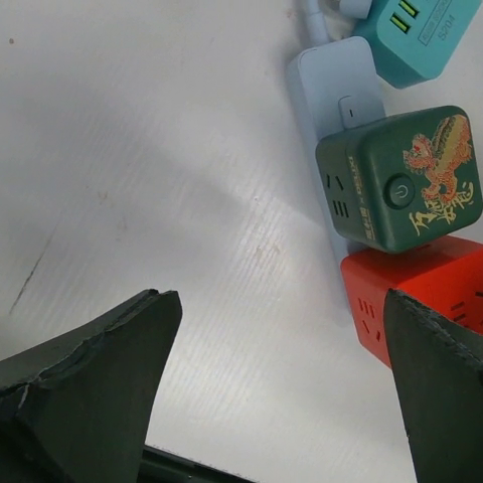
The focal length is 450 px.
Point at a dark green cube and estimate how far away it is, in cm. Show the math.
Location: (396, 165)
Opposite edges: (386, 118), (420, 244)
Size in pixels = √((420 - 386)² + (244 - 118)²) = 131 px
True size ≈ 5.7 cm
Depth = focal length × true size / size in pixels = 450 × 5.7 / 131 = 19.6 cm
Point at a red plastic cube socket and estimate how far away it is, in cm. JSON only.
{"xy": [447, 274], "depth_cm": 20.6}
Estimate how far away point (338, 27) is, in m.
0.26
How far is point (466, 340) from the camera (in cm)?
10.0
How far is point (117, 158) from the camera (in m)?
0.24
